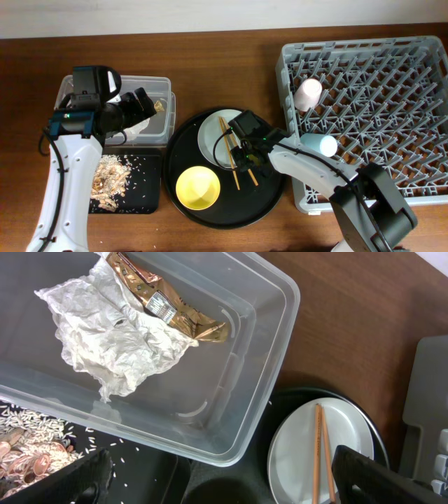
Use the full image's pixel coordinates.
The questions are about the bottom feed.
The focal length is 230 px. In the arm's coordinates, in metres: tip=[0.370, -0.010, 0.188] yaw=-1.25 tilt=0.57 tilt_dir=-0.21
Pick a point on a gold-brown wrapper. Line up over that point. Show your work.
Gold-brown wrapper: pixel (168, 304)
Going straight down, the gripper lands at: (174, 410)
Gap right in the image ≈ -0.011 m
Gap up in the image ≈ 0.120 m
Image right, in the arm's axes = (cos(yaw), sin(yaw)) = (cos(-1.25), sin(-1.25)) = (0.315, -0.949)
Image up, in the arm's axes = (-sin(yaw), cos(yaw)) = (0.949, 0.315)
Move = gap right × image right + gap up × image up = -0.011 × (0.315, -0.949) + 0.120 × (0.949, 0.315) = (0.110, 0.048) m
New position = tip + move = (0.370, -0.010) + (0.110, 0.048) = (0.480, 0.038) m
Distance to move = √(0.110² + 0.048²) = 0.120 m
Lined up before the move (within 0.02 m)? 0.120 ≥ 0.02, so no
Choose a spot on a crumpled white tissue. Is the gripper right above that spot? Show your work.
Crumpled white tissue: pixel (116, 332)
Going straight down, the gripper lands at: (174, 410)
Gap right in the image ≈ -0.063 m
Gap up in the image ≈ 0.082 m
Image right, in the arm's axes = (cos(yaw), sin(yaw)) = (cos(-1.25), sin(-1.25)) = (0.315, -0.949)
Image up, in the arm's axes = (-sin(yaw), cos(yaw)) = (0.949, 0.315)
Move = gap right × image right + gap up × image up = -0.063 × (0.315, -0.949) + 0.082 × (0.949, 0.315) = (0.058, 0.086) m
New position = tip + move = (0.370, -0.010) + (0.058, 0.086) = (0.428, 0.076) m
Distance to move = √(0.058² + 0.086²) = 0.104 m
Lined up (within 0.02 m)? 0.104 ≥ 0.02, so no
